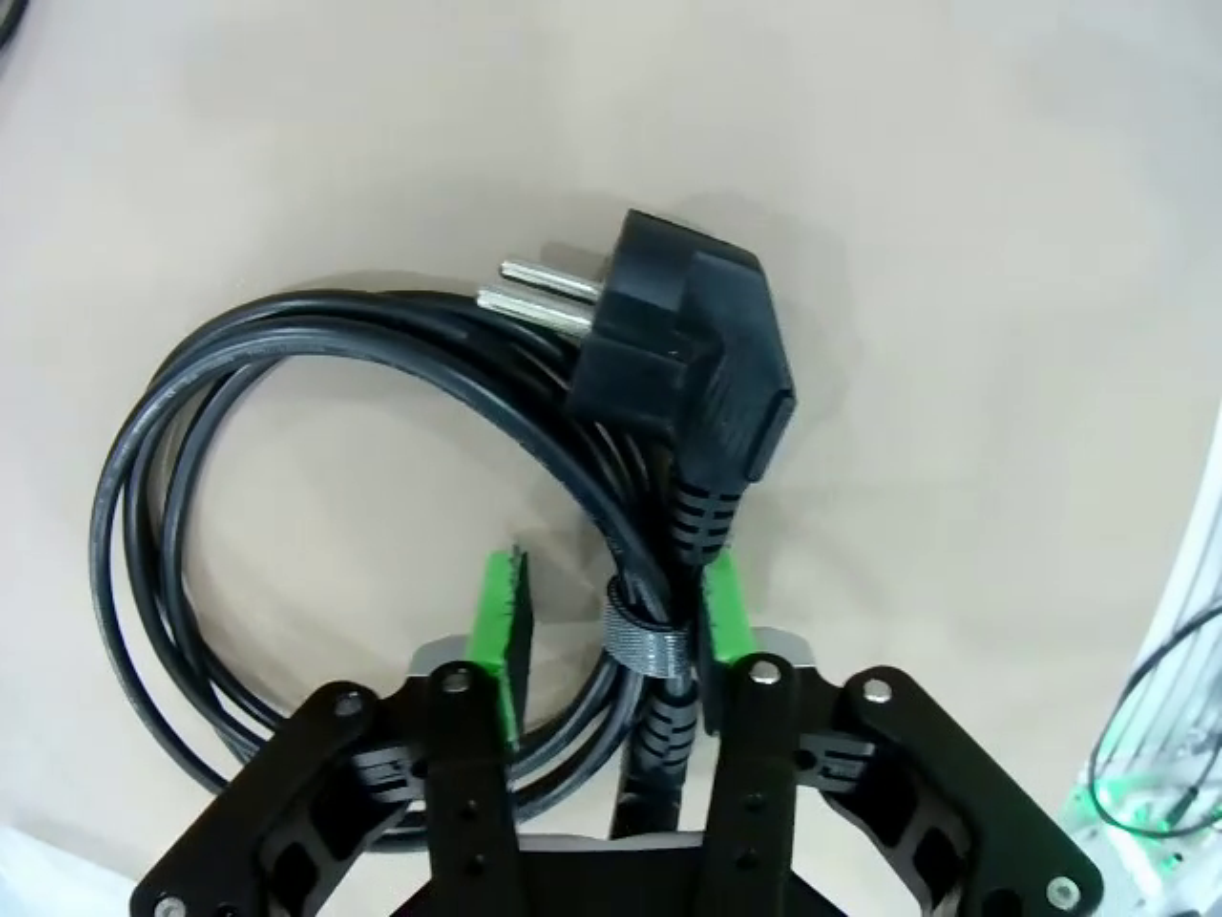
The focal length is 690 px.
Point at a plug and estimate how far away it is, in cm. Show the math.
Location: (680, 363)
Endpoints: (595, 421), (766, 287)
Span in the image = √((766 − 595)² + (421 − 287)²) = 217 px
Actual span ≈ 3.6 cm
Depth = focal length × actual span / span in the image = 690 × 3.6 / 217 = 11.4 cm
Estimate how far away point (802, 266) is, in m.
0.128
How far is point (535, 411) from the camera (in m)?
0.124
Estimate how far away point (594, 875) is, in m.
0.078
